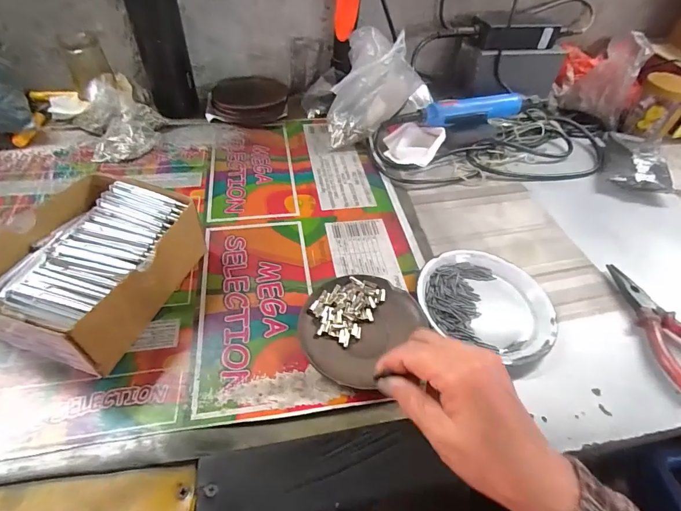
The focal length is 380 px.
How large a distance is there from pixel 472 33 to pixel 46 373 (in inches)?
27.38

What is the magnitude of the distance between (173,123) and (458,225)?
43.0 cm

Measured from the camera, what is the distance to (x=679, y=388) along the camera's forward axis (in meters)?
0.342

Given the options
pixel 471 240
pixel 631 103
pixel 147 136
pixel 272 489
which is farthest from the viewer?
pixel 631 103

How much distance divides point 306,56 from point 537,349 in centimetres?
53.4

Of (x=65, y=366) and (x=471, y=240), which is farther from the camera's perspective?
(x=471, y=240)

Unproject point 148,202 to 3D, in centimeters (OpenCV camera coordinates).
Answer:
(-18.1, -5.0, 35.8)

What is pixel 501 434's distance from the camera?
21.3 centimetres

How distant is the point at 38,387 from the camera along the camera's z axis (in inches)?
11.78

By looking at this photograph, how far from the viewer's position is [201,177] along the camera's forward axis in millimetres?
493

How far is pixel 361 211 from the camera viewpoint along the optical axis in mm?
473

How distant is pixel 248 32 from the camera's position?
1.940 feet

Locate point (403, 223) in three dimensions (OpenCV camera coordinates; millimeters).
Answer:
(76, -39, 460)

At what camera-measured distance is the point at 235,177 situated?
501mm

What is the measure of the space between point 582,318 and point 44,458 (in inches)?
18.83

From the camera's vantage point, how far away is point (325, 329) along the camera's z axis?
343 mm

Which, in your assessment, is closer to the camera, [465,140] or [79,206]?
[79,206]

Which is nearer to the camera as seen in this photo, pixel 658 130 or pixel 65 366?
pixel 65 366

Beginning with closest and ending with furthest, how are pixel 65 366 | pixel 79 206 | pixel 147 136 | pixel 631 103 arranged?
pixel 65 366 < pixel 79 206 < pixel 147 136 < pixel 631 103

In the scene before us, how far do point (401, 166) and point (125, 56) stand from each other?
1.469ft

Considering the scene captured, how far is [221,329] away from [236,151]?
11.42 inches

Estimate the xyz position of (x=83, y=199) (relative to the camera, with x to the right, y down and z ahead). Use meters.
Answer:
(-0.249, -0.054, 0.368)

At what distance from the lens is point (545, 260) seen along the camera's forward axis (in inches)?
17.51
